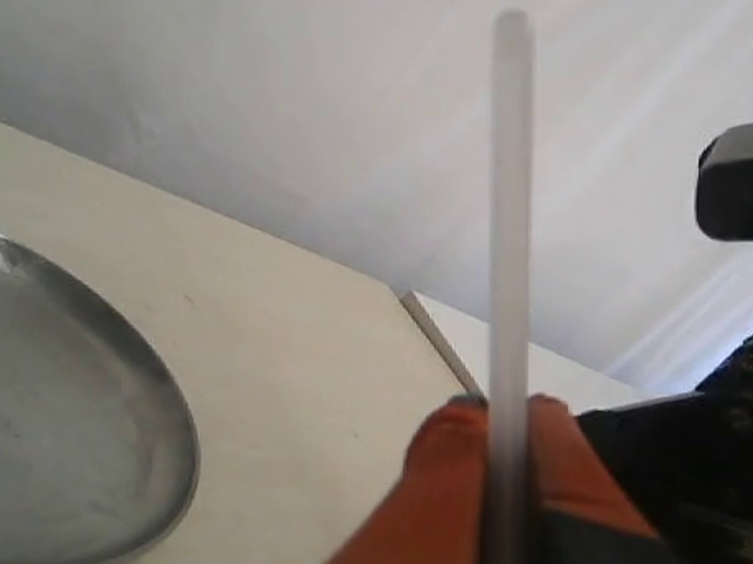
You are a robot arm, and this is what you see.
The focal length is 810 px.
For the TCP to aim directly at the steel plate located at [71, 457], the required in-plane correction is 23.9 centimetres left and 20.3 centimetres down.
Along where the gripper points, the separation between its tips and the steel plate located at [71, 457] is 28.4 centimetres.
